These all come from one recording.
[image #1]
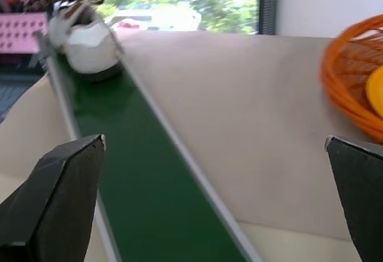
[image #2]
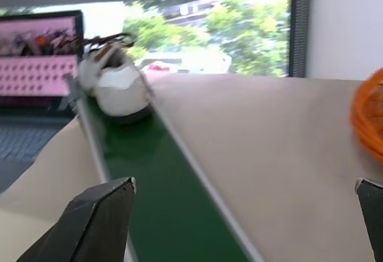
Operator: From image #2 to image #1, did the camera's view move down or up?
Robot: down
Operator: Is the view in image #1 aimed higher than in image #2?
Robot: no
